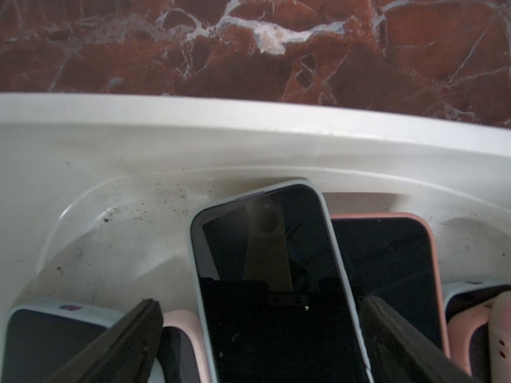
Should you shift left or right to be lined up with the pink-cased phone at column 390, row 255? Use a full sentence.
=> The pink-cased phone at column 390, row 255 lies to the gripper's right.
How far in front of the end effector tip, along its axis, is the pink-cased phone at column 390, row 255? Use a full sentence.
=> Only counting the approach direction, the pink-cased phone at column 390, row 255 is forward of the fingertip plane by 2.6 centimetres.
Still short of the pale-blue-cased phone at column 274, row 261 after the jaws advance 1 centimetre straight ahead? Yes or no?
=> Yes
